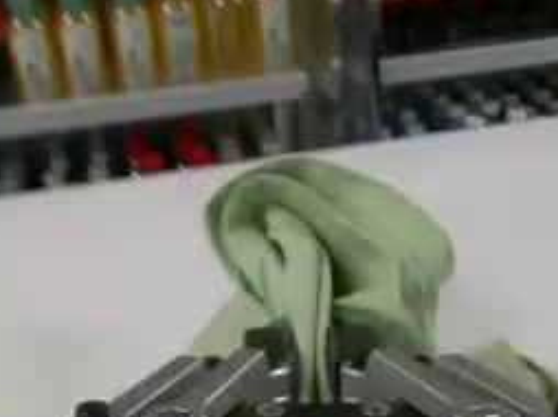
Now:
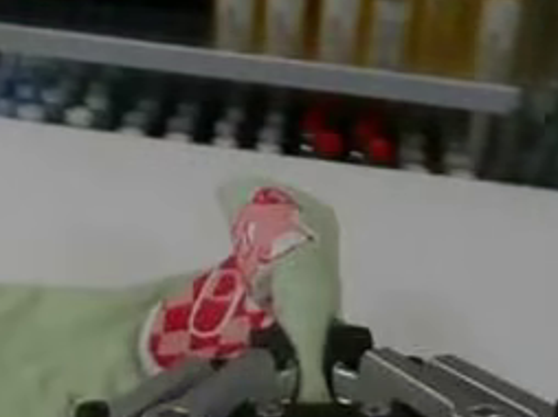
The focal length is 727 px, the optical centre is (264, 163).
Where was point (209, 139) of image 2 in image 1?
[42, 189]
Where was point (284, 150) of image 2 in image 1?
[116, 179]
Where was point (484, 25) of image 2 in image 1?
[262, 25]
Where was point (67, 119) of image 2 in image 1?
out of view
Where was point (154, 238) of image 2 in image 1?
[40, 278]
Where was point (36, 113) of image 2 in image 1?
out of view
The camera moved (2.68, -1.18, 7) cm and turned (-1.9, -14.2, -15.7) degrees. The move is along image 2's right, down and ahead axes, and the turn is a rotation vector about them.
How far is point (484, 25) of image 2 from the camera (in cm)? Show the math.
Same point in image 1: (262, 25)
Lens distortion: small
Without the rotation = (262, 25) rotated by (1.9, 14.2, 15.7) degrees = (487, 25)
Parallax in x = 487 - 484 = 3 px, too small to triangulate
Estimated depth ≈ 98.2 cm
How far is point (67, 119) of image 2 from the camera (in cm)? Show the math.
Same point in image 1: out of view, so can't triangulate
Estimated depth ≈ 110.5 cm
